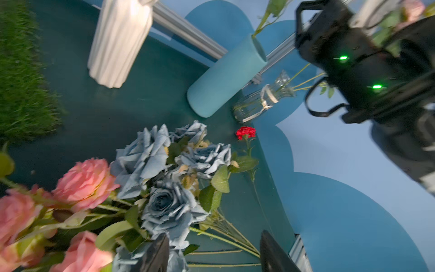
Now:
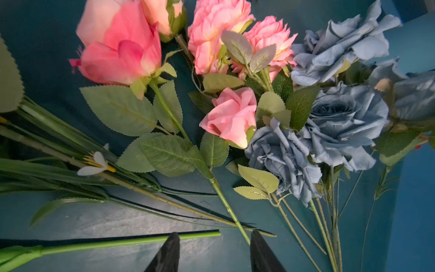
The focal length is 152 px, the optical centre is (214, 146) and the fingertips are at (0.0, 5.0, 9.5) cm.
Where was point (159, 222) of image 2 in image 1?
out of view
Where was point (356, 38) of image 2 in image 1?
[142, 164]
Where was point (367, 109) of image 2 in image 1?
[180, 195]
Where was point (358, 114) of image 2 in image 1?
[177, 199]
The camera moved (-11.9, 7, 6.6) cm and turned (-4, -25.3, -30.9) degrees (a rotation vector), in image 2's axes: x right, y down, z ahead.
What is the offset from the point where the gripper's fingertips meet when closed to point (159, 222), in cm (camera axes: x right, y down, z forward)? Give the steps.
In image 1: out of view, so can't triangulate
Estimated depth ~ 16.7 cm
Right of the camera ~ -6.0 cm
Down from the camera ~ 7.7 cm
From the fingertips = (right, down, depth) - fingertips = (-6.0, 7.7, 16.7) - (0.0, 5.0, 9.5) = (-6.0, 2.7, 7.2) cm
Between the fingers? no
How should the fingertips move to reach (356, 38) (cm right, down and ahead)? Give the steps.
In image 1: (142, 164)
Lens distortion: small
Without the rotation = (142, 164) rotated by (4, 25.3, 30.9) degrees = (215, 134)
Shift in x = 215 - 356 = -141 px
Pixels from centre = 215 - 214 = 1 px
Depth = (focal length * move right - pixels from centre * move ahead) / shift = (152 * (-11.9) - 1 * 6.6) / (-141) = (-1808.8 - 6.6) / (-141) = -1815.4 / (-141) = 12.9 cm
Right of the camera ~ 12.0 cm
Down from the camera ~ -8.6 cm
From the fingertips = (right, down, depth) - fingertips = (12.0, -8.6, 12.9) - (0.0, 5.0, 9.5) = (12.0, -13.6, 3.4) cm
Between the fingers? no
